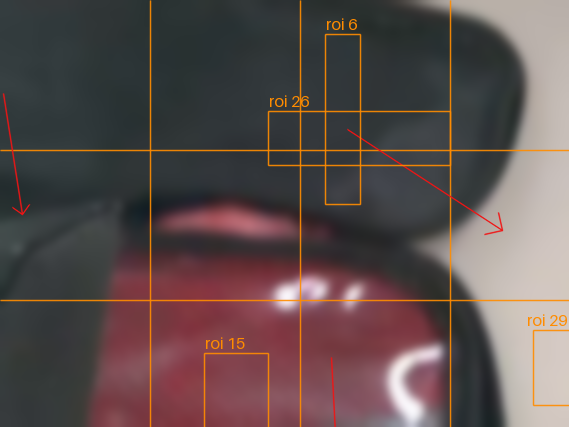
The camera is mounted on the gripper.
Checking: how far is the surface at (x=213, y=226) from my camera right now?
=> 260 mm
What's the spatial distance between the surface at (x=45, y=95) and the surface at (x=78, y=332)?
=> 235 mm
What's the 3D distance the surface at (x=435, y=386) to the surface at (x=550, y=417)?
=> 28 mm
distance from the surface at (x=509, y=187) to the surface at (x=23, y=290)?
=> 198 mm
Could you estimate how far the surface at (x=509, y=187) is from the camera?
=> 253 mm
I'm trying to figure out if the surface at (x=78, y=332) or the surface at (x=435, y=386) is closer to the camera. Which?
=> the surface at (x=78, y=332)
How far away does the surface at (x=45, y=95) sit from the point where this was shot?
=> 310 mm
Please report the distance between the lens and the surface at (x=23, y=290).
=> 76 mm
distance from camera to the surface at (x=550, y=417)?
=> 205 mm
